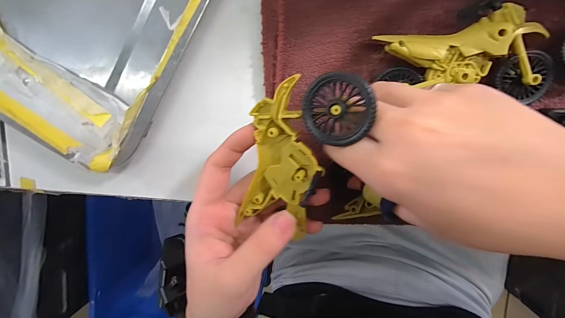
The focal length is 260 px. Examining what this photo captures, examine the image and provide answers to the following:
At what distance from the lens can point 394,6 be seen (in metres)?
0.184

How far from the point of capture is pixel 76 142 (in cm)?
20.9

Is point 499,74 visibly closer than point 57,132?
Yes

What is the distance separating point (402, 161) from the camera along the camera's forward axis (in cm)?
11.4

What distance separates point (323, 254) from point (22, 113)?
0.357m

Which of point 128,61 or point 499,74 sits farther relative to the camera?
point 128,61

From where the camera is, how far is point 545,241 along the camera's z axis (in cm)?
10.3

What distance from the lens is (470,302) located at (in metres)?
0.335

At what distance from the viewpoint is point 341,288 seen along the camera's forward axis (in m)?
0.331

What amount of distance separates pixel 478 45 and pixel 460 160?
112 millimetres

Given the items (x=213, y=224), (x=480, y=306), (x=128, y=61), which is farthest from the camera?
(x=480, y=306)

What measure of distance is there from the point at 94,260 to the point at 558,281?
1250 mm

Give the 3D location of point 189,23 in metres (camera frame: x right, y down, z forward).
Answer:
(-0.068, -0.099, 0.187)

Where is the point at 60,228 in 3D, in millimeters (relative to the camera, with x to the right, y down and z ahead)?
(-430, 135, 496)

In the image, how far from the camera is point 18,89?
21.9 centimetres

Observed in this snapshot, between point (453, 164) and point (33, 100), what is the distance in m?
0.310

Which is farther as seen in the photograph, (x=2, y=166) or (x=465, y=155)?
(x=2, y=166)

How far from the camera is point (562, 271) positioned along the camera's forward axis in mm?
735

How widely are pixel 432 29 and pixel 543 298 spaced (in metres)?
1.064

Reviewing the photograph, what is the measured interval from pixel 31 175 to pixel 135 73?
0.450ft

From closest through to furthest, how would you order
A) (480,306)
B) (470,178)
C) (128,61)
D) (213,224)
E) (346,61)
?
(470,178)
(213,224)
(346,61)
(128,61)
(480,306)

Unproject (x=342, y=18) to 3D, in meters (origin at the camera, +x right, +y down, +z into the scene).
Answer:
(0.045, -0.104, 0.191)

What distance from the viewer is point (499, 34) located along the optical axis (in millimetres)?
163
